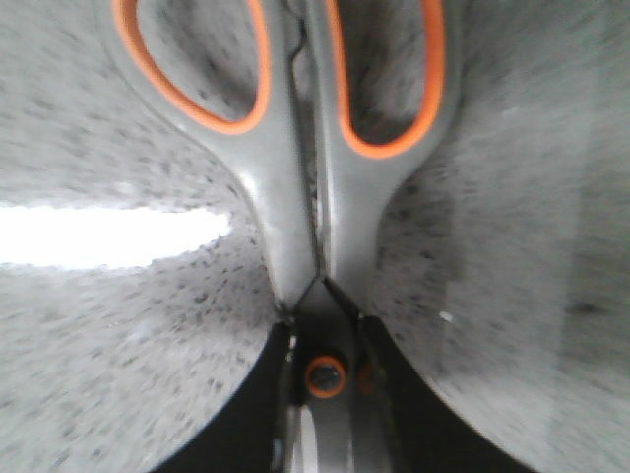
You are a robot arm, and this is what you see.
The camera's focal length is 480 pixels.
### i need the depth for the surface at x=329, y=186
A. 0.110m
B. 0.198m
A. 0.110m

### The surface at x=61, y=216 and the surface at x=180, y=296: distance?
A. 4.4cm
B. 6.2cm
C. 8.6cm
A. 4.4cm

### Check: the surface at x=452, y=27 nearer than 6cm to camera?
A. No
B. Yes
A. No

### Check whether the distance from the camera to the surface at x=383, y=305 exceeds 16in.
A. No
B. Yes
A. No

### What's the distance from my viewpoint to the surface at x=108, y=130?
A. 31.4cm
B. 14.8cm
B. 14.8cm

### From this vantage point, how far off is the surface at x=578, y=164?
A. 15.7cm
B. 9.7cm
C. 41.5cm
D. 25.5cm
A. 15.7cm

